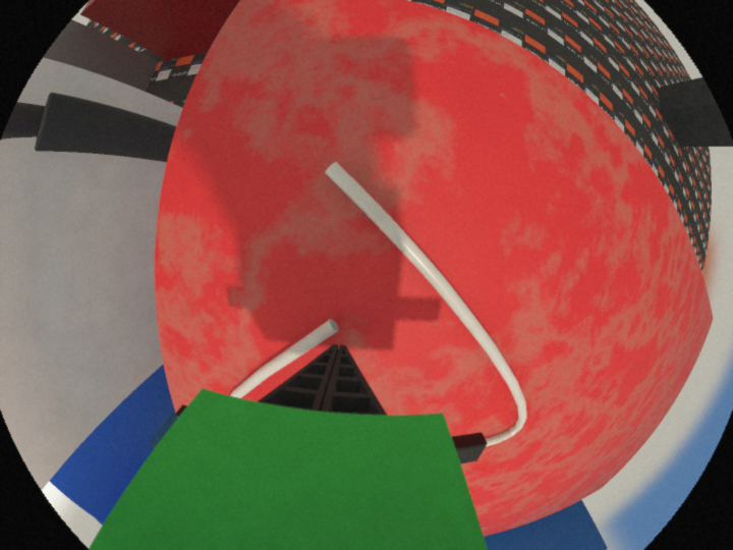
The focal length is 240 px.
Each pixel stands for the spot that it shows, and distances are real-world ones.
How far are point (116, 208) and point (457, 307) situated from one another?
21.36 inches

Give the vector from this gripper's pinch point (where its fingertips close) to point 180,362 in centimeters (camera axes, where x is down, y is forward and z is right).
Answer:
(2.4, 1.3, -11.6)

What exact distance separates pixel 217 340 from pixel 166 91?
1.536 meters

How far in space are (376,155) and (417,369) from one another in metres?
0.108

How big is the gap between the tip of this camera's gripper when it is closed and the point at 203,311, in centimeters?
8.1

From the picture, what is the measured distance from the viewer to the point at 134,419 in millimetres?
614

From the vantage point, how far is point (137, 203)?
31.6 centimetres

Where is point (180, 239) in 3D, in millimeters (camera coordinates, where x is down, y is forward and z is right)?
(-19, 105, -102)

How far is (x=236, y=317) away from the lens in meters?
0.116

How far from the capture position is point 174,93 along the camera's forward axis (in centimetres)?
71.7

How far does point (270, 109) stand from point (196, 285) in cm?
9.9

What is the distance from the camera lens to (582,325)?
11.6 centimetres

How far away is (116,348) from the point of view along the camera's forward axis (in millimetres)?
307

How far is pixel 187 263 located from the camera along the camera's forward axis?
0.108m

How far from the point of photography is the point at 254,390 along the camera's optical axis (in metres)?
0.129

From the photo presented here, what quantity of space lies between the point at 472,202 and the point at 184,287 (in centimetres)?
15.8

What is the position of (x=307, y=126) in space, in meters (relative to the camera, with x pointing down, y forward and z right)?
(-0.066, 0.092, -0.026)

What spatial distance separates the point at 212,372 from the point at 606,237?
270mm

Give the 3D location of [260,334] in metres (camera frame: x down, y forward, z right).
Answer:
(0.032, 0.118, -0.056)

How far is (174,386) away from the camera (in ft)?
0.438
